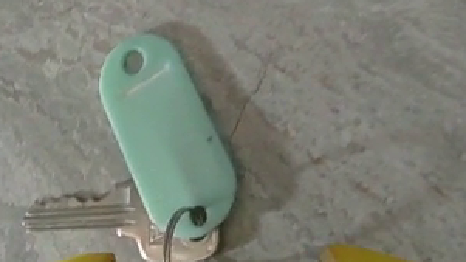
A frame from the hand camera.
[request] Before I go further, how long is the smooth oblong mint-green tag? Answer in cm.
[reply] The longest side of the smooth oblong mint-green tag is approximately 4.8 cm.
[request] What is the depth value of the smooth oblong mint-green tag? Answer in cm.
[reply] The distance between the camera and the smooth oblong mint-green tag comes out to 13.3 cm.
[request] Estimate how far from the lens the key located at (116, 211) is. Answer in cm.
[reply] Relative to the camera, the key located at (116, 211) sits at a depth of 14.0 cm.
